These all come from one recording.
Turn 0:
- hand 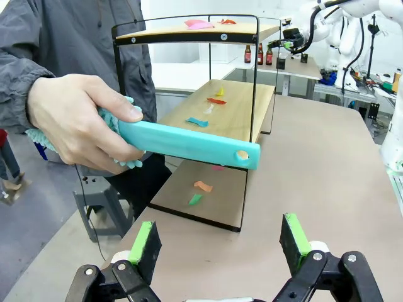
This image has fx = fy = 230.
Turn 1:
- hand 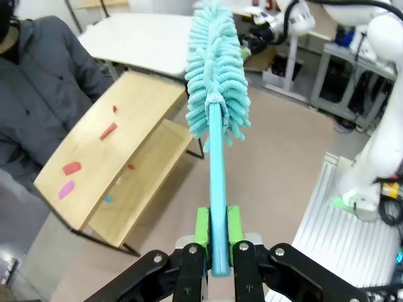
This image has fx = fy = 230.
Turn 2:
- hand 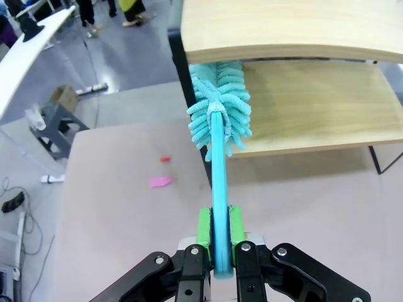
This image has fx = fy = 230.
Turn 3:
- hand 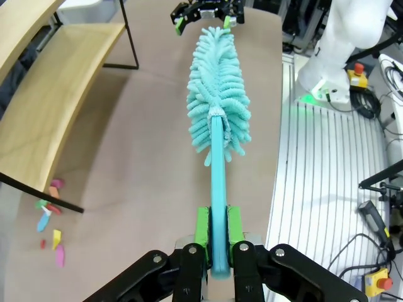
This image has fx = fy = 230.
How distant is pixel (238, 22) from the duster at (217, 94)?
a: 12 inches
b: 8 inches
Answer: a
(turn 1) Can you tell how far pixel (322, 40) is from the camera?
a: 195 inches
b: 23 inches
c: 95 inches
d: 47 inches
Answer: c
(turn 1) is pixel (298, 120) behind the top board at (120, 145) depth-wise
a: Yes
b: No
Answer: a
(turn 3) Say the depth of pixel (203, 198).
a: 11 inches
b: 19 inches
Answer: b
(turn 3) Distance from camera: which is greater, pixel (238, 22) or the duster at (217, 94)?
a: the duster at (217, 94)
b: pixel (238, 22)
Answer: b
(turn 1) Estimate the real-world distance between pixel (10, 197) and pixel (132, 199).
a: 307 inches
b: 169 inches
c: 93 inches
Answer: c
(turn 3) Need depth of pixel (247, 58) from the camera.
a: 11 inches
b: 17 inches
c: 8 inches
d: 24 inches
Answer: d
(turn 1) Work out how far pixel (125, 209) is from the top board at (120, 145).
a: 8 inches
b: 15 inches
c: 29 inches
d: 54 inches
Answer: a
